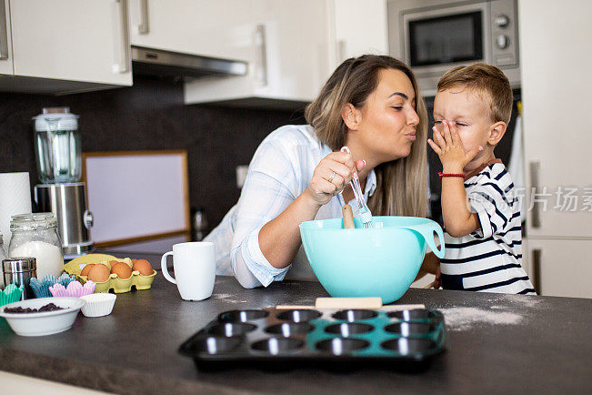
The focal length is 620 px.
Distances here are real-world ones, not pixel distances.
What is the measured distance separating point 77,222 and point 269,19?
1155 millimetres

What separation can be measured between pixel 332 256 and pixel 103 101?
153 cm

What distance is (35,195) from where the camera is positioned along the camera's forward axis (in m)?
1.99

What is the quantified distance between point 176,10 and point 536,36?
1.35 m

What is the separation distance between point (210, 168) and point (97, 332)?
1.85m

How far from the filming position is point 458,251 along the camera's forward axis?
1.46 meters

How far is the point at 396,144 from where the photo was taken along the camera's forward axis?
5.15ft

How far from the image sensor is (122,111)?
2347 millimetres

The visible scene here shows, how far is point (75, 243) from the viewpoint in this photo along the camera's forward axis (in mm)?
1867

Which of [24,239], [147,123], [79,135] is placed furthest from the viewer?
[147,123]

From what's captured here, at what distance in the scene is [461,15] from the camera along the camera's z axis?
259 cm

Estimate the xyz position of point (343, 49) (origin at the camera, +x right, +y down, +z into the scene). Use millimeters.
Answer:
(219, -682, 2849)

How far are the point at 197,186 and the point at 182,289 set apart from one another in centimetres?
158

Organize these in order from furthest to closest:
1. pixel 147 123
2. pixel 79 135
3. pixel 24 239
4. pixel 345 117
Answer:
1. pixel 147 123
2. pixel 79 135
3. pixel 345 117
4. pixel 24 239

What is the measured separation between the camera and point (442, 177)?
135 centimetres

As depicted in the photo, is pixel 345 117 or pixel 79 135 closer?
pixel 345 117

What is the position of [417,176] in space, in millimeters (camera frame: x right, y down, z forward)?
(331, -58, 1672)

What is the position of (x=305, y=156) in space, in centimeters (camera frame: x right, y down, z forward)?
(2, -10, 155)

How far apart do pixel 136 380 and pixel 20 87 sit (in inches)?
56.0

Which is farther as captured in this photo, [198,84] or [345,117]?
[198,84]

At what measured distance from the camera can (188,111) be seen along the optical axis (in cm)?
264

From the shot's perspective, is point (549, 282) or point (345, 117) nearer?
point (345, 117)

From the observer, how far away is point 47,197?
184 centimetres
